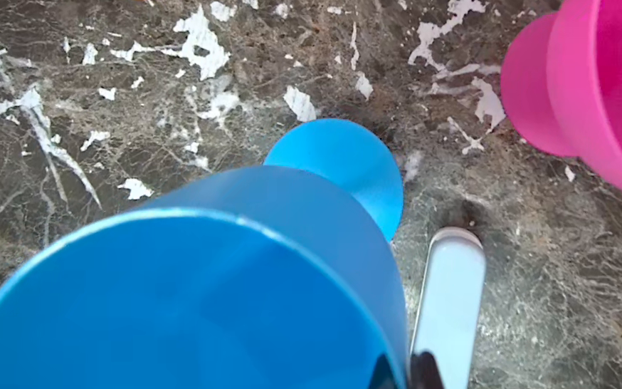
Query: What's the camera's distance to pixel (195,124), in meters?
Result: 0.298 m
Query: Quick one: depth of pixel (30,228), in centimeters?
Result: 33.6 cm
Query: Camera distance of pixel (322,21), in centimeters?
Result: 26.7 cm
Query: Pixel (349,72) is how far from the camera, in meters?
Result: 0.268 m
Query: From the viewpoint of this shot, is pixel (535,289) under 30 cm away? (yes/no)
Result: Yes
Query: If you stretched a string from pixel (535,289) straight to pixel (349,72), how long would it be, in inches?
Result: 6.0 in
